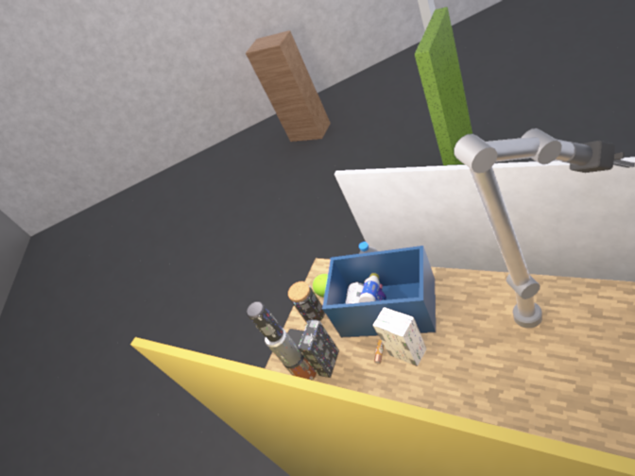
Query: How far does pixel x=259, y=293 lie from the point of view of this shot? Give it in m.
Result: 2.83
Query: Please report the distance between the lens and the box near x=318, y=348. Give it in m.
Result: 1.40
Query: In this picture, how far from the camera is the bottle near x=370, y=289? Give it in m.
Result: 1.47
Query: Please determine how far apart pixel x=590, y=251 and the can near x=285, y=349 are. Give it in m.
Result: 1.20
